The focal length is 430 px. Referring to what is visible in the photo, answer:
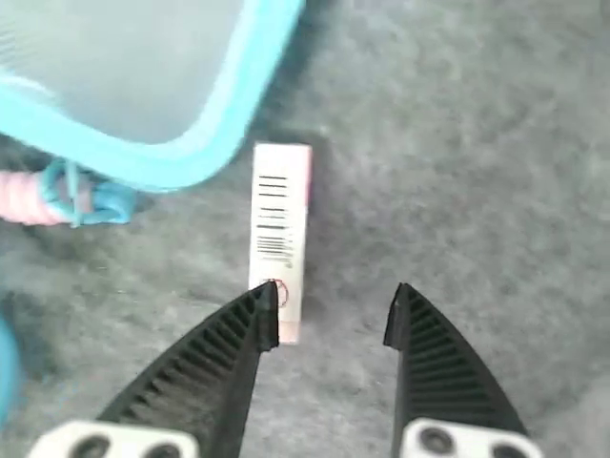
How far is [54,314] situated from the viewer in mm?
150

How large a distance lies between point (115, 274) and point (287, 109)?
0.080 meters

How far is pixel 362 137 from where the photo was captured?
5.55 inches

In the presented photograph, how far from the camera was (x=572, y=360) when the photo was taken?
0.151m

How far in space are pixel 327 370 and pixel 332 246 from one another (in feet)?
0.146

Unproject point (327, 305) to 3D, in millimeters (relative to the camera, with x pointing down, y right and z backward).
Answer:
(28, 9, -149)

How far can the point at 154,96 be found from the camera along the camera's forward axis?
5.49 inches

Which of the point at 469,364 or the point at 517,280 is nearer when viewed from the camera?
the point at 469,364

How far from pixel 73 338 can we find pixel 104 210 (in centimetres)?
4.8

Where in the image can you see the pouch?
(175, 162)

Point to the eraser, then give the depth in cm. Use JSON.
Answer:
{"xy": [282, 223], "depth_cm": 13.2}

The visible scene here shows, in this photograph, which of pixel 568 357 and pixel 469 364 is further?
pixel 568 357

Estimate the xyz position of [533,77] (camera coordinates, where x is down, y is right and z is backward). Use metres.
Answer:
(-0.046, 0.074, -0.138)

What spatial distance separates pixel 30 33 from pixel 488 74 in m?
0.146

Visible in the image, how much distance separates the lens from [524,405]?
153mm

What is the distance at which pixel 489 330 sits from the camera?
150 millimetres

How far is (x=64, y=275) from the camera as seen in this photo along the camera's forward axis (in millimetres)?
148

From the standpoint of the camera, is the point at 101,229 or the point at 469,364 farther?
the point at 101,229

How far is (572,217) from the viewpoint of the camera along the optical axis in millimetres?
144
